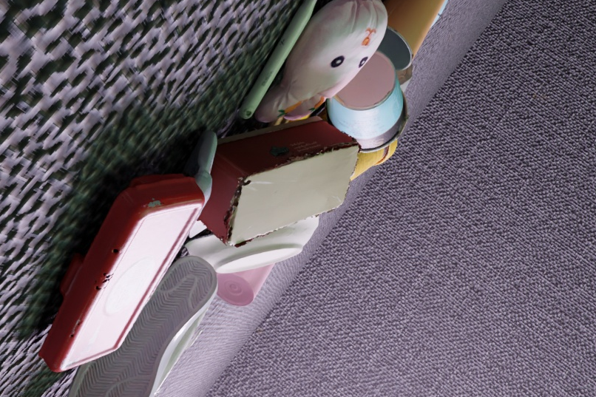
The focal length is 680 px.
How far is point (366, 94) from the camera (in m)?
0.77
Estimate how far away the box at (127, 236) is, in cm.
56.3
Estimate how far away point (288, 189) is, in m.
0.62
